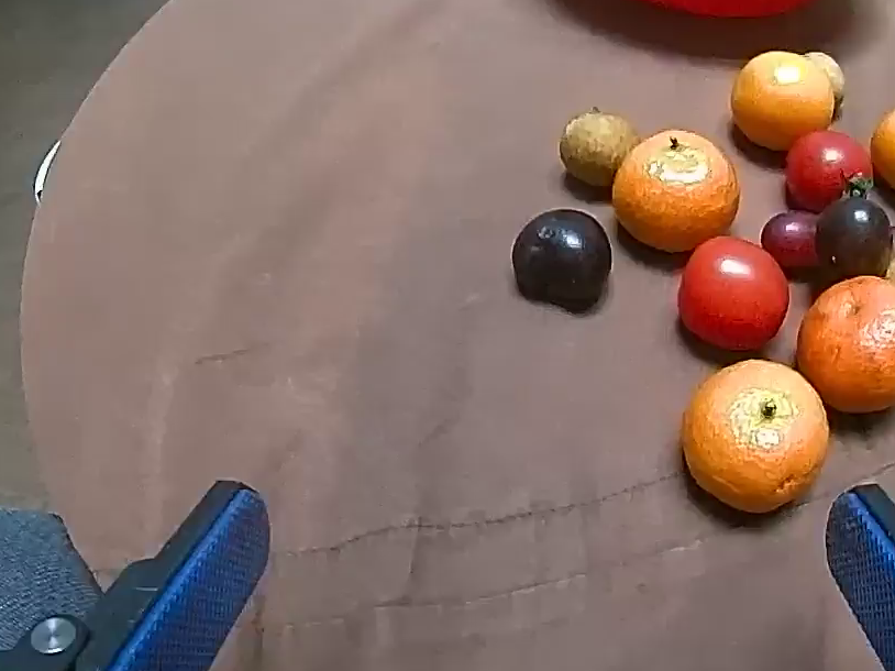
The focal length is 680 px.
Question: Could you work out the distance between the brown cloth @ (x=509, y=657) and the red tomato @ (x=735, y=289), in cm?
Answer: 11.2 cm

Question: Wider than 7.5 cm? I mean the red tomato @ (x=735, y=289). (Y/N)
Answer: N

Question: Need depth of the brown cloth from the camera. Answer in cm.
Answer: 14.7 cm

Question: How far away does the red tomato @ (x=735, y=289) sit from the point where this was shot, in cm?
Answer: 18.2 cm

